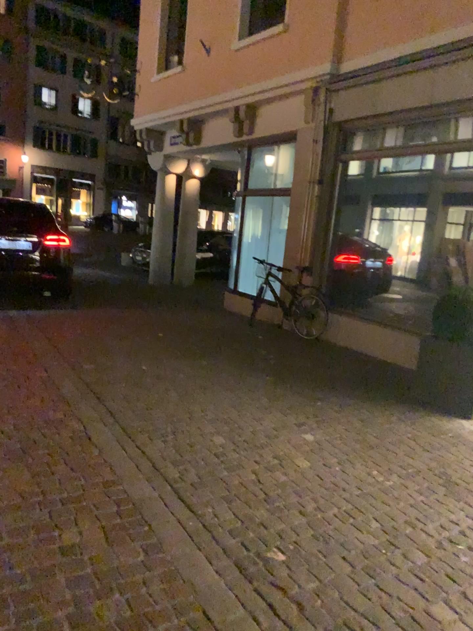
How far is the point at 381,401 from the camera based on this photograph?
180 inches

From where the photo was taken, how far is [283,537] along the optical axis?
8.20ft

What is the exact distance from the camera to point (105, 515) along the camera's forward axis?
256 cm

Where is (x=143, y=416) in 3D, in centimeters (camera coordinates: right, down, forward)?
(-69, 81, 390)

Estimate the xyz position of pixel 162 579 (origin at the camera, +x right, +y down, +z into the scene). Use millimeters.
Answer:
(-300, 1112, 2139)

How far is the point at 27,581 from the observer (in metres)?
2.03

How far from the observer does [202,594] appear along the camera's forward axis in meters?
2.07

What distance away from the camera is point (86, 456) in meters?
3.17

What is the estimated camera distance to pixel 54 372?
188 inches

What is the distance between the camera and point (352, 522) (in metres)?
2.66

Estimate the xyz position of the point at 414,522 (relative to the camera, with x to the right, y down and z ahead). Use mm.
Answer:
(925, 1109, 2699)

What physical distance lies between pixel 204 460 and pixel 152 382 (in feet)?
5.23

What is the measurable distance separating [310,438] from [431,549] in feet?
4.24

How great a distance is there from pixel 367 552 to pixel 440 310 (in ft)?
8.85

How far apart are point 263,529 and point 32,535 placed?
1074 millimetres

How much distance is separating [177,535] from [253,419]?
1600mm

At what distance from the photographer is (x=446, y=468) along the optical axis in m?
3.37
